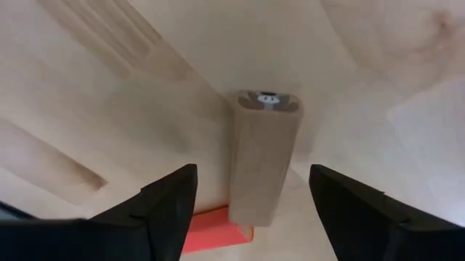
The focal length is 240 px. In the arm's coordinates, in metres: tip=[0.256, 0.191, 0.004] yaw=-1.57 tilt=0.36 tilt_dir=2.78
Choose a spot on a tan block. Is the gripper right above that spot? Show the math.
Tan block: pixel (263, 156)
Where the gripper would land: (256, 171)
Offset right in the picture ≈ 0.002 m
Offset up in the picture ≈ 0.013 m
Picture right, in the arm's axes = (cos(yaw), sin(yaw)) = (cos(-1.57), sin(-1.57)) = (0.001, -1.000)
Picture up, in the arm's axes = (-sin(yaw), cos(yaw)) = (1.000, 0.001)
Move = offset right * picture right + offset up * picture up = 0.002 * (0.001, -1.000) + 0.013 * (1.000, 0.001) = (0.013, -0.002) m
Target = tip + move = (0.256, 0.191) + (0.013, -0.002) = (0.269, 0.189) m
Length of the move = sqrt(0.013^2 + (-0.002)^2) = 0.013 m
Lined up (within 0.02 m)? 0.013 < 0.02, so yes
